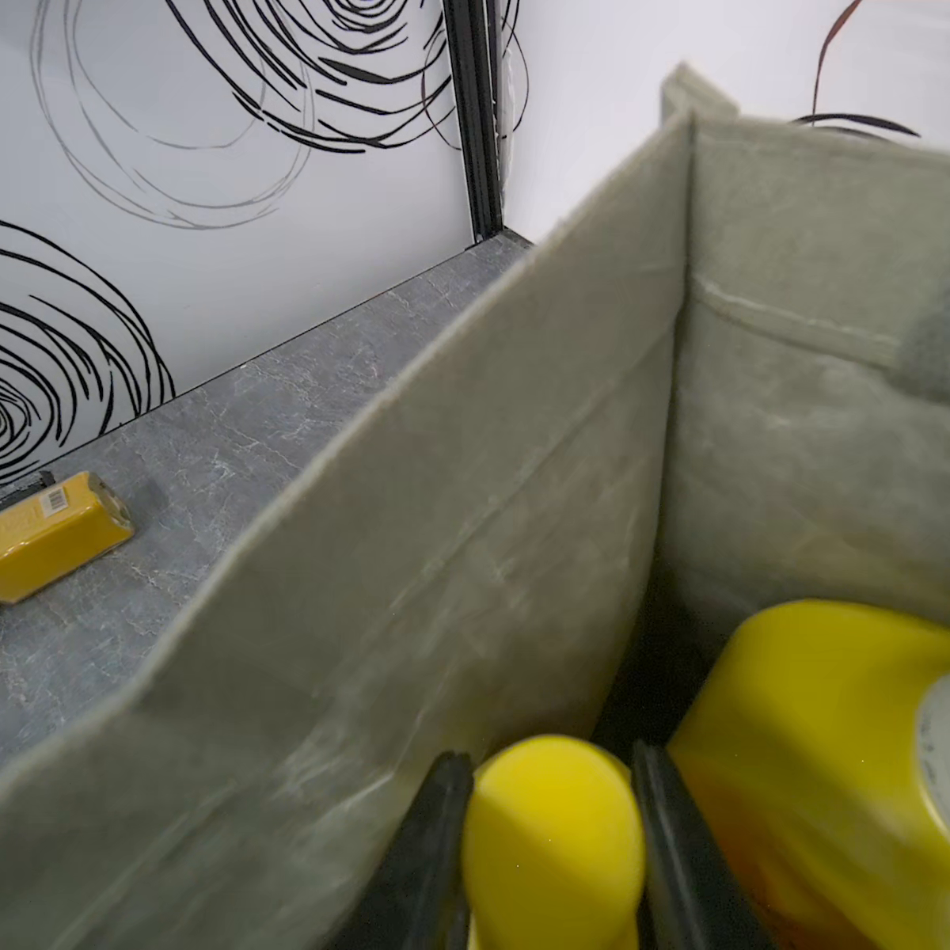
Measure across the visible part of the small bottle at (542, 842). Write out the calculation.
Physical size ≈ 2.5 cm
Endpoints: (462, 842), (644, 842)
Size in pixels = 644 − 462 = 182 px
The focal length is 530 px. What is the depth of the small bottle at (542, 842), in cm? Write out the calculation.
Distance from the camera = focal length × physical size / size in pixels = 530 × 2.5 / 182 = 7.3 cm
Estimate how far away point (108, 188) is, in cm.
43.3
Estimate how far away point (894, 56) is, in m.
0.333
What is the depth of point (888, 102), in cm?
34.7
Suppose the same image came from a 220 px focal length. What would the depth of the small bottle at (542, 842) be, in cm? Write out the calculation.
Distance from the camera = focal length × physical size / size in pixels = 220 × 2.5 / 182 = 3.0 cm
